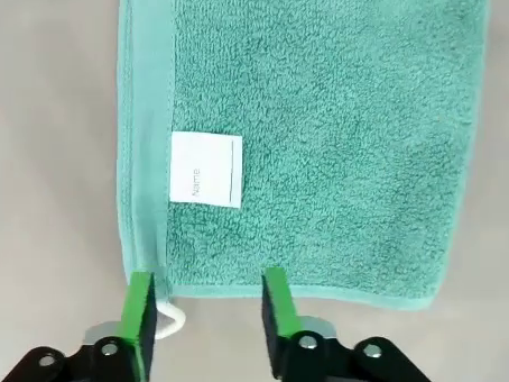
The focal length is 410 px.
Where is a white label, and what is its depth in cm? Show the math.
Pixel: (205, 170)
Edges: (171, 167), (242, 171)
Size in pixels = √((242 - 171)² + (171 - 167)²) = 71 px
Actual size ≈ 3.2 cm
Depth = focal length × actual size / size in pixels = 410 × 3.2 / 71 = 18.5 cm
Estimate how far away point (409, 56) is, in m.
0.166
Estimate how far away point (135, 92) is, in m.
0.169
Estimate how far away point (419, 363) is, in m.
0.230
